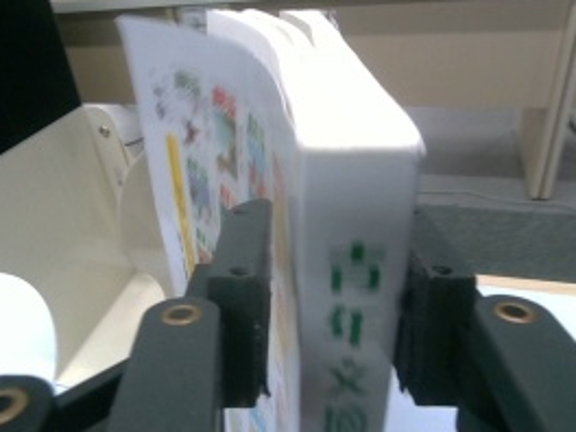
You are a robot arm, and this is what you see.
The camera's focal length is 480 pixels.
- the spot at pixel (x=44, y=212) observed depth: 34.7 centimetres
- the spot at pixel (x=22, y=228)-to-spot at pixel (x=116, y=273) depth gap: 10.8 centimetres
- measured depth of the spot at pixel (x=321, y=422): 8.6 centimetres
- the spot at pixel (x=321, y=422) / the spot at pixel (x=116, y=70) distance: 184.7 centimetres
- the spot at pixel (x=461, y=51) observed depth: 139.3 centimetres
- camera depth of the spot at pixel (x=457, y=206): 162.4 centimetres
- viewer distance to the spot at pixel (x=116, y=70): 172.2 centimetres
